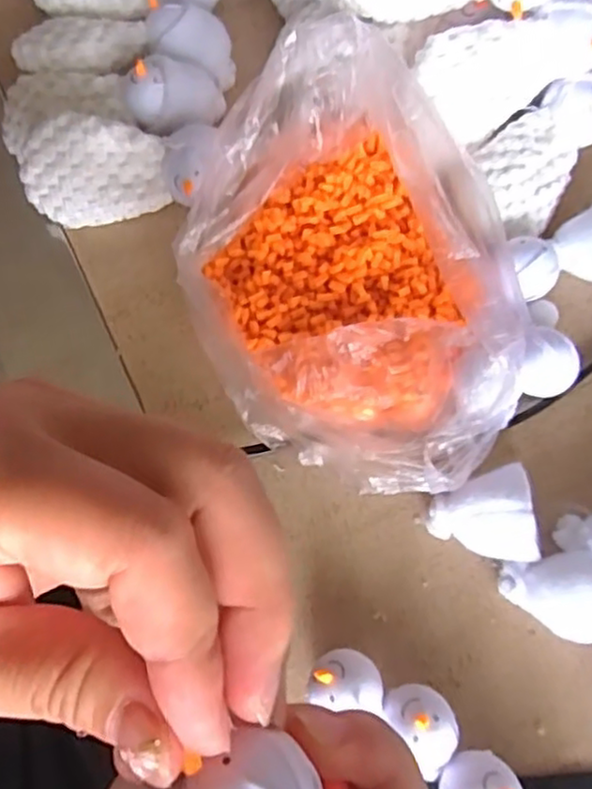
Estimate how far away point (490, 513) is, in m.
0.233
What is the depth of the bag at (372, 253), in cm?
25.5
